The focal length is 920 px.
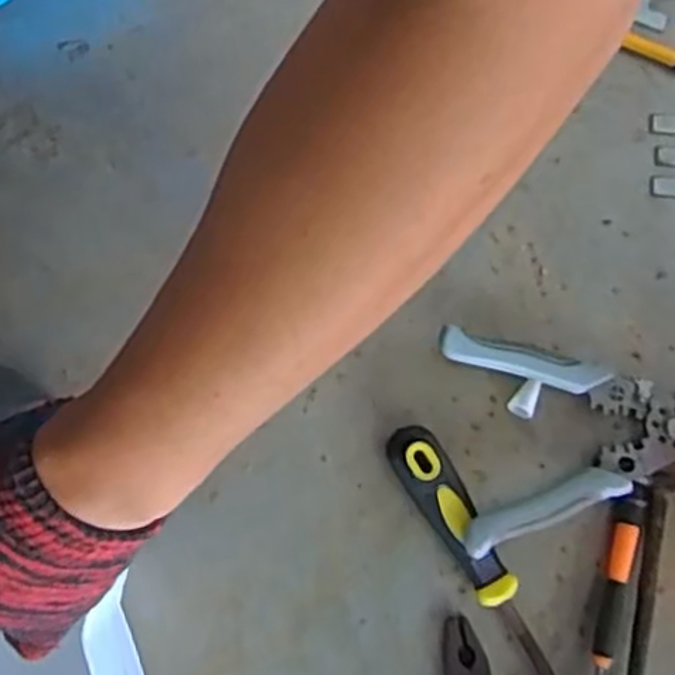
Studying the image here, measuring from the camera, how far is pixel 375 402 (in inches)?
21.87

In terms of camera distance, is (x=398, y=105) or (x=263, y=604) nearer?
(x=398, y=105)

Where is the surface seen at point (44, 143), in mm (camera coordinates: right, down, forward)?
(-186, -124, 564)

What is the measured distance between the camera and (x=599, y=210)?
1.928ft

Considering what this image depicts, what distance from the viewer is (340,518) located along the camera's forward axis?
54.4 centimetres

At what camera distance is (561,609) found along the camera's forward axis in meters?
0.549

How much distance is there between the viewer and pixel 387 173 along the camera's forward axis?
9.99 inches

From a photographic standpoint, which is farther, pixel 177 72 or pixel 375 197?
pixel 177 72

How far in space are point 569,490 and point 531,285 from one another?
0.409ft

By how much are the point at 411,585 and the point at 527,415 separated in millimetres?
120

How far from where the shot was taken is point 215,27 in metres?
0.579

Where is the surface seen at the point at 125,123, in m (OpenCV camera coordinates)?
(-0.136, -0.137, 0.573)

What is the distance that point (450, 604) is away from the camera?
543mm

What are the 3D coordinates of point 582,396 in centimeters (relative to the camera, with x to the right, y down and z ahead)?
(14.3, 3.5, 56.3)

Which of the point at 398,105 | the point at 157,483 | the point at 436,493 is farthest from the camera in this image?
the point at 436,493

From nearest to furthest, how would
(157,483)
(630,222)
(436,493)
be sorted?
(157,483) → (436,493) → (630,222)

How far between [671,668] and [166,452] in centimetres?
36.0

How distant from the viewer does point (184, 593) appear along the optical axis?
0.529m

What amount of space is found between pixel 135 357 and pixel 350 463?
23.9 cm

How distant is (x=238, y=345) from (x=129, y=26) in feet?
1.174

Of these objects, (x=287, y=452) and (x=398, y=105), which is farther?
(x=287, y=452)

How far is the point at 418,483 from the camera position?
0.533 metres

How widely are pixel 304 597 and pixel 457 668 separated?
93 mm
